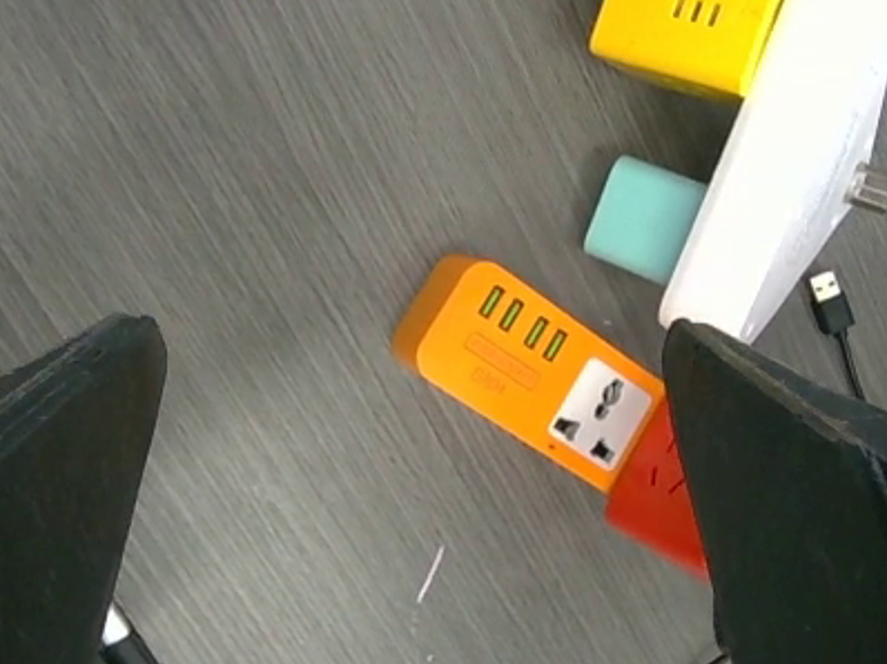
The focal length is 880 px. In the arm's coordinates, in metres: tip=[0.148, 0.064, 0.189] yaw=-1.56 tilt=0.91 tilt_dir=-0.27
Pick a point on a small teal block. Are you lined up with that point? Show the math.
Small teal block: at (640, 215)
Where the gripper would land if lowered vertically: (249, 284)
Offset right in the picture ≈ 0.141 m
Offset up in the picture ≈ 0.025 m
Picture right, in the arm's axes = (cos(yaw), sin(yaw)) = (cos(-1.56), sin(-1.56)) = (0.011, -1.000)
Picture up, in the arm's axes = (-sin(yaw), cos(yaw)) = (1.000, 0.011)
Move = offset right * picture right + offset up * picture up = 0.141 * (0.011, -1.000) + 0.025 * (1.000, 0.011) = (0.027, -0.141) m
Goal = tip + move = (0.148, 0.064) + (0.027, -0.141) = (0.175, -0.077) m
Length of the move = sqrt(0.027^2 + (-0.141)^2) = 0.144 m
Lined up (within 0.02 m)? 0.144 >= 0.02, so no
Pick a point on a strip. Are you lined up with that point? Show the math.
Strip: at (529, 373)
Where the gripper would land if lowered vertically: (249, 284)
Offset right in the picture ≈ 0.098 m
Offset up in the picture ≈ -0.033 m
Picture right, in the arm's axes = (cos(yaw), sin(yaw)) = (cos(-1.56), sin(-1.56)) = (0.011, -1.000)
Picture up, in the arm's axes = (-sin(yaw), cos(yaw)) = (1.000, 0.011)
Move = offset right * picture right + offset up * picture up = 0.098 * (0.011, -1.000) + (-0.033) * (1.000, 0.011) = (-0.032, -0.098) m
Goal = tip + move = (0.148, 0.064) + (-0.032, -0.098) = (0.116, -0.034) m
Length of the move = sqrt((-0.032)^2 + (-0.098)^2) = 0.103 m
Lined up (within 0.02 m)? 0.103 >= 0.02, so no
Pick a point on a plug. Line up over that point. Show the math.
Plug: at (663, 491)
Where the gripper would land if lowered vertically: (249, 284)
Offset right in the picture ≈ 0.140 m
Offset up in the picture ≈ -0.076 m
Picture right, in the arm's axes = (cos(yaw), sin(yaw)) = (cos(-1.56), sin(-1.56)) = (0.011, -1.000)
Picture up, in the arm's axes = (-sin(yaw), cos(yaw)) = (1.000, 0.011)
Move = offset right * picture right + offset up * picture up = 0.140 * (0.011, -1.000) + (-0.076) * (1.000, 0.011) = (-0.074, -0.141) m
Goal = tip + move = (0.148, 0.064) + (-0.074, -0.141) = (0.074, -0.077) m
Length of the move = sqrt((-0.074)^2 + (-0.141)^2) = 0.159 m
Lined up already (within 0.02 m)? 0.159 >= 0.02, so no
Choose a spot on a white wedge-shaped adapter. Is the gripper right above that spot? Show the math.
White wedge-shaped adapter: at (785, 128)
Where the gripper would land if lowered vertically: (249, 284)
Offset right in the picture ≈ 0.163 m
Offset up in the picture ≈ 0.054 m
Picture right, in the arm's axes = (cos(yaw), sin(yaw)) = (cos(-1.56), sin(-1.56)) = (0.011, -1.000)
Picture up, in the arm's axes = (-sin(yaw), cos(yaw)) = (1.000, 0.011)
Move = offset right * picture right + offset up * picture up = 0.163 * (0.011, -1.000) + 0.054 * (1.000, 0.011) = (0.056, -0.162) m
Goal = tip + move = (0.148, 0.064) + (0.056, -0.162) = (0.204, -0.098) m
Length of the move = sqrt(0.056^2 + (-0.162)^2) = 0.171 m
Lined up (within 0.02 m)? 0.171 >= 0.02, so no
